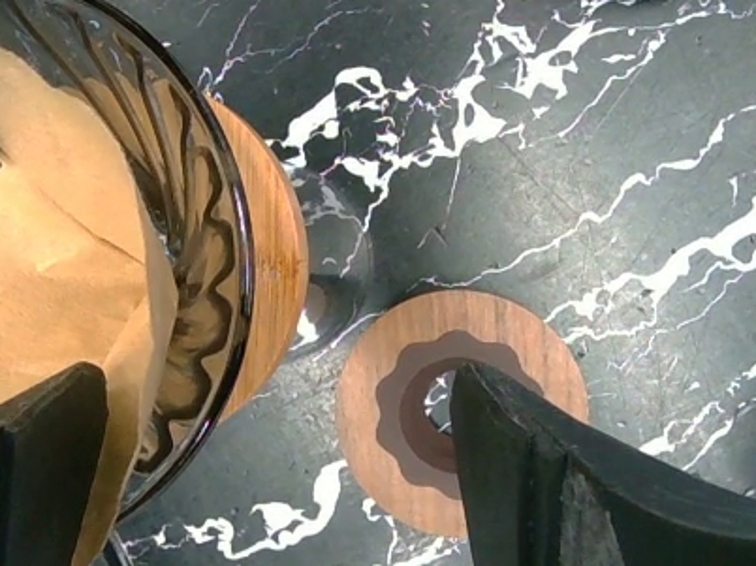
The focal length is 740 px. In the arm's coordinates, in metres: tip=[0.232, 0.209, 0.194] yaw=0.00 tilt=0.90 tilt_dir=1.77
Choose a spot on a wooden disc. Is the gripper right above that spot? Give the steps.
Wooden disc: at (439, 331)
Spot straight below the gripper: (277, 376)
Error right in the image: about 0.024 m
Error up in the image: about 0.001 m
Image right, in the arm's axes = (cos(yaw), sin(yaw)) = (cos(0.00), sin(0.00)) = (1.000, 0.000)
Image up, in the arm's axes = (-sin(yaw), cos(yaw)) = (0.000, 1.000)
Move = error right * image right + error up * image up = 0.024 * (1.000, 0.000) + 0.001 * (0.000, 1.000) = (0.024, 0.001) m
Goal = tip + move = (0.232, 0.209) + (0.024, 0.001) = (0.256, 0.210) m
Length of the move = sqrt(0.024^2 + 0.001^2) = 0.024 m
Lined up (within 0.02 m)? 0.024 >= 0.02, so no
